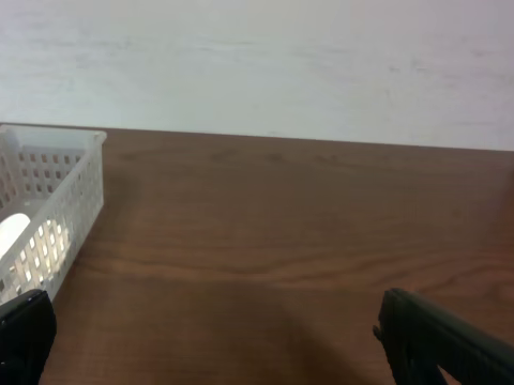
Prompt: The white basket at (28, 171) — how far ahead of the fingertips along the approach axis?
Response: 30.1 cm

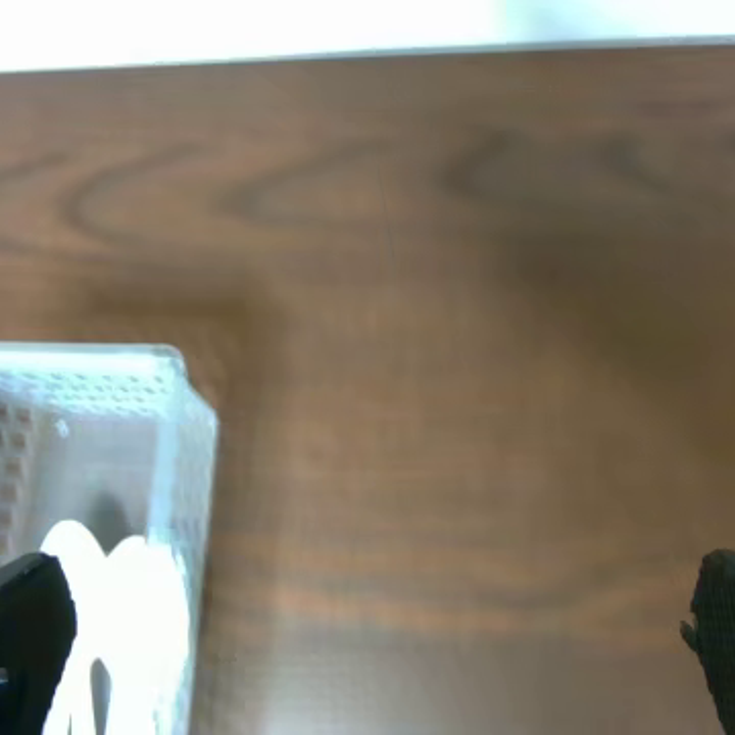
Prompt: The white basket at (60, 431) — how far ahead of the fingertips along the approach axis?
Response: 25.4 cm

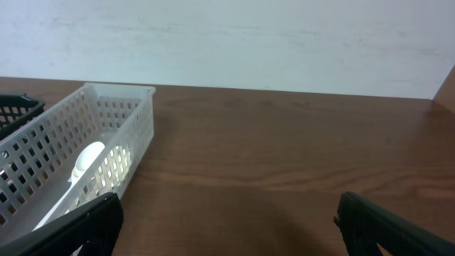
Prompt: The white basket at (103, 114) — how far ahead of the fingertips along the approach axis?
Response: 30.1 cm

